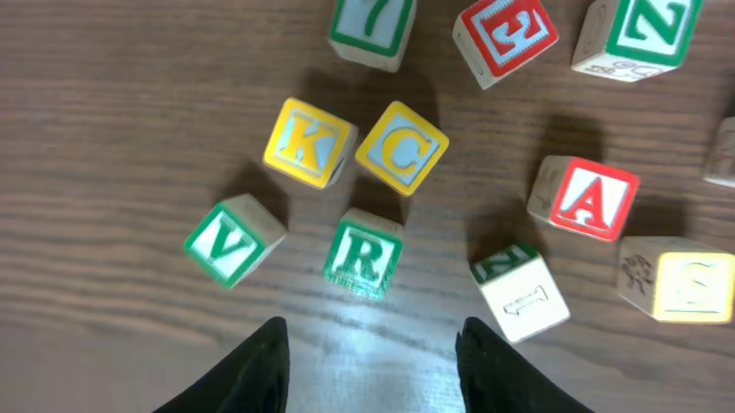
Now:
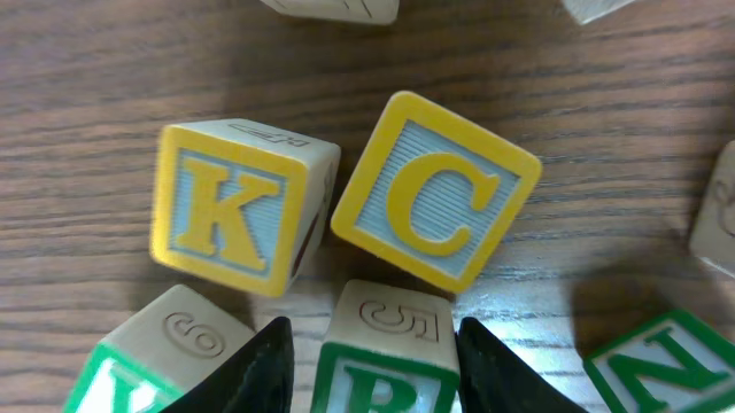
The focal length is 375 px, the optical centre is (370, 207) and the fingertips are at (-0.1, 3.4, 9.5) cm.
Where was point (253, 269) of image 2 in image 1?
[314, 171]
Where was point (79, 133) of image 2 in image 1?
[213, 98]
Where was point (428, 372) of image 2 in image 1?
[389, 238]
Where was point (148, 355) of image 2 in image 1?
[241, 215]
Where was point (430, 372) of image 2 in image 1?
[390, 239]
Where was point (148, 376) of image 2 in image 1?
[240, 224]
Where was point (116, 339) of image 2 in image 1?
[226, 203]
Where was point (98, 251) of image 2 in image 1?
[202, 169]
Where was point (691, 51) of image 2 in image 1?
[530, 111]
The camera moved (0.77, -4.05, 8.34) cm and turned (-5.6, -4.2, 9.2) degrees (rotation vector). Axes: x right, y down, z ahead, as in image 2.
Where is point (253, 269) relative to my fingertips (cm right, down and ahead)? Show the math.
Match in image 1: (314, 171)
Lens distortion: small
With the camera's turn undone = (314, 171) rotated by (5.6, 4.2, -9.2) degrees = (333, 141)
Disparity in y = 141 - 269 = -128 px
Pixels from centre = 141 - 207 = -66 px
Depth = (focal length * move down - pixels from centre * move ahead) / disparity = (375 * (-4.05) - (-66) * 8.34) / (-128) = (-1518.75 - (-550.44)) / (-128) = -968.31 / (-128) = 7.6 cm
Right of the camera = (x - centre x) * depth / focal length = (253 - 370) * 7.6 / 375 = -2.4 cm
Down from the camera = (y - centre y) * depth / focal length = (269 - 207) * 7.6 / 375 = 1.3 cm
Offset = (right, down, depth) - fingertips = (-2.4, 1.3, 7.6) - (-0.1, 3.4, 9.5) = (-2.3, -2.1, -1.9) cm
Would closing now pinch that exact spot? no
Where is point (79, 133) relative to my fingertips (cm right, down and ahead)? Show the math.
Match in image 1: (213, 98)
Lens distortion: small
With the camera's turn undone = (213, 98) rotated by (5.6, 4.2, -9.2) degrees = (222, 86)
Disparity in x = 222 - 79 = 143 px
Pixels from centre = 222 - 370 = -148 px
Depth = (focal length * move right - pixels from centre * move ahead) / disparity = (375 * 0.77 - (-148) * 8.34) / 143 = (288.75 - (-1234.32)) / 143 = 1523.07 / 143 = 10.7 cm
Right of the camera = (x - centre x) * depth / focal length = (79 - 370) * 10.7 / 375 = -8.3 cm
Down from the camera = (y - centre y) * depth / focal length = (133 - 207) * 10.7 / 375 = -2.1 cm
Offset = (right, down, depth) - fingertips = (-8.3, -2.1, 10.7) - (-0.1, 3.4, 9.5) = (-8.2, -5.5, 1.2) cm
Would closing now pinch that exact spot? no
